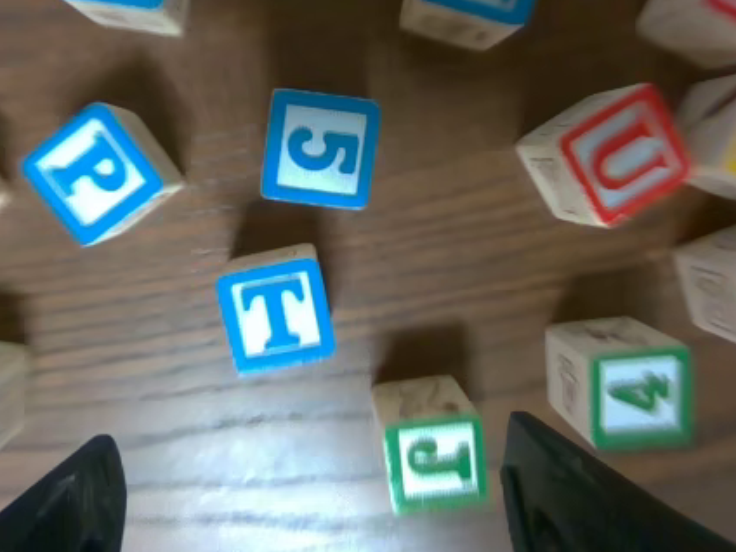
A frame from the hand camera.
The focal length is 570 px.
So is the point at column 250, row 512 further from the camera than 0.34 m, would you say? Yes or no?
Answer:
no
